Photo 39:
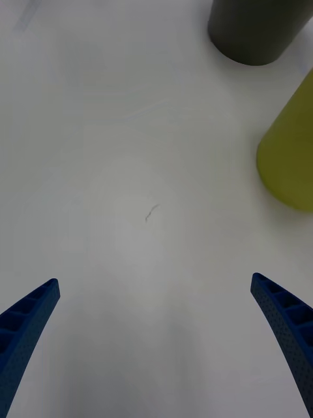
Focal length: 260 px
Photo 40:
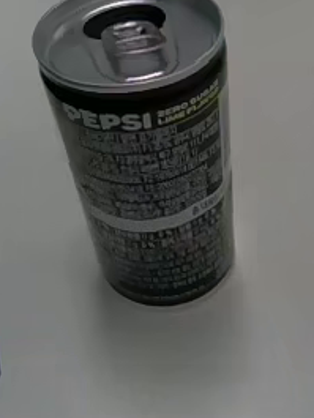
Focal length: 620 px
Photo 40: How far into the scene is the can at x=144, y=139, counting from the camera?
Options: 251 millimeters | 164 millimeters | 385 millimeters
164 millimeters
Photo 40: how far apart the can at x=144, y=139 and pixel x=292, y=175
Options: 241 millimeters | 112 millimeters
112 millimeters
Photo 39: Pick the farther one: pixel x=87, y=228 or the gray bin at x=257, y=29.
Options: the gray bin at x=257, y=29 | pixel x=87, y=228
the gray bin at x=257, y=29
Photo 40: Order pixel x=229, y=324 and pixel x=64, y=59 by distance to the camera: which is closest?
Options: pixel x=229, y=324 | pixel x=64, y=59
pixel x=64, y=59
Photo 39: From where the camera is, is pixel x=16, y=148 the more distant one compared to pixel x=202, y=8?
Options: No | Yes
No
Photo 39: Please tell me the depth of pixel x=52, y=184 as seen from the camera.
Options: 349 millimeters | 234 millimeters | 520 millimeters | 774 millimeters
349 millimeters
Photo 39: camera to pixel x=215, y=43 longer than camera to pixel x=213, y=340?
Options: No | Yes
Yes
